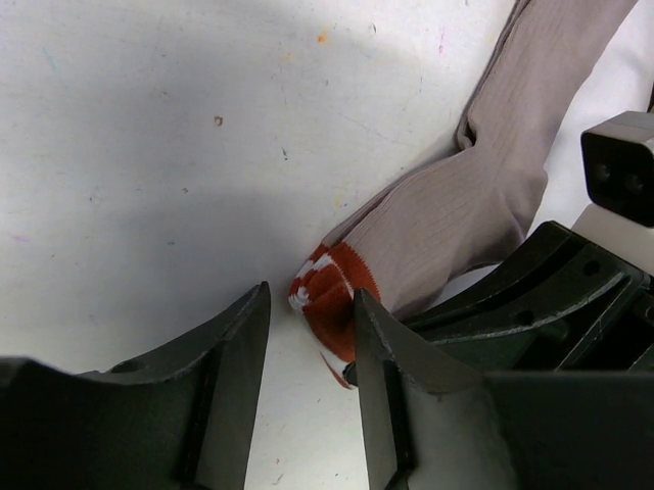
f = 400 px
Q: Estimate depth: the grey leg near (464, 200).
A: About 19.8 centimetres
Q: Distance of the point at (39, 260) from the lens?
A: About 10.4 centimetres
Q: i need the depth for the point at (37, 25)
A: About 8.7 centimetres
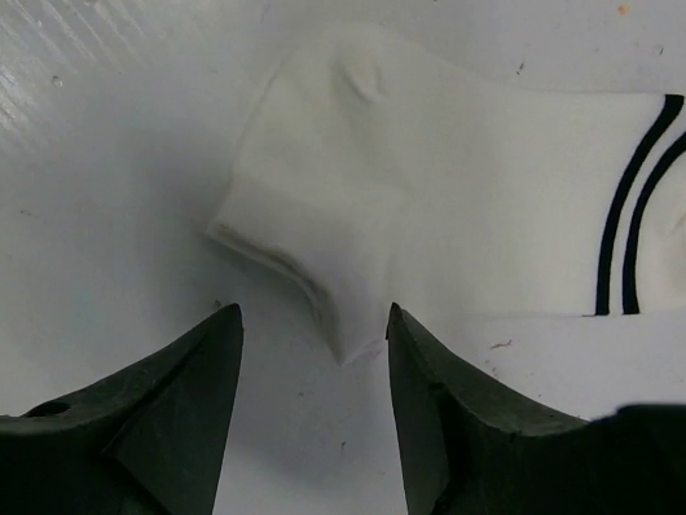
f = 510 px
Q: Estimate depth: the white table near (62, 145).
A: About 12.3 centimetres
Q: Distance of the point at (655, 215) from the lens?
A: About 19.3 centimetres
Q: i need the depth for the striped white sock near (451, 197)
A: About 16.2 centimetres
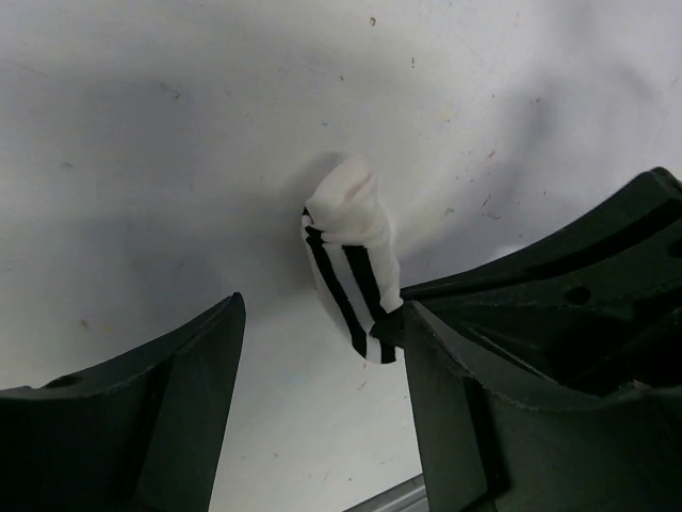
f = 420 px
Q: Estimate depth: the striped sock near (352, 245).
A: About 14.2 centimetres
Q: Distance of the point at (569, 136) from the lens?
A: About 26.0 centimetres
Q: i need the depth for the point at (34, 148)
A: About 10.8 centimetres
